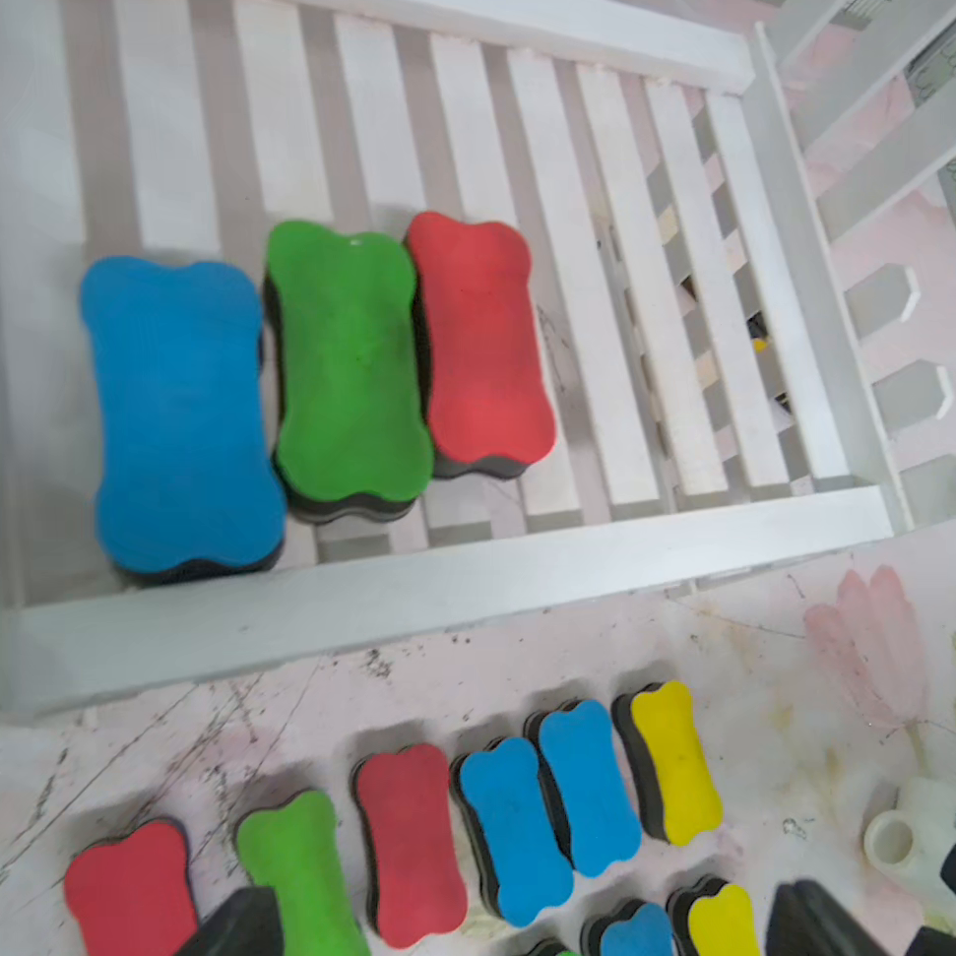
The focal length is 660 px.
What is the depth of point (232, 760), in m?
0.274
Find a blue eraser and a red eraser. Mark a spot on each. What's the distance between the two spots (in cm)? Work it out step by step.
Blue eraser: at (193, 506), depth ≈ 14.5 cm
Red eraser: at (127, 879), depth ≈ 23.3 cm
Offset in the image plane ≈ 13.6 cm
Depth offset = 23.3 − 14.5 = 8.8 cm
Distance = √(offset in the image plane² + depth offset²) = √(13.6² + 8.8²) = 16.2 cm
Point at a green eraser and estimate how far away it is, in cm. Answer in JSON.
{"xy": [285, 839], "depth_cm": 25.7}
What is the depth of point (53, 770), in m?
0.248
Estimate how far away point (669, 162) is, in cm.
26.0
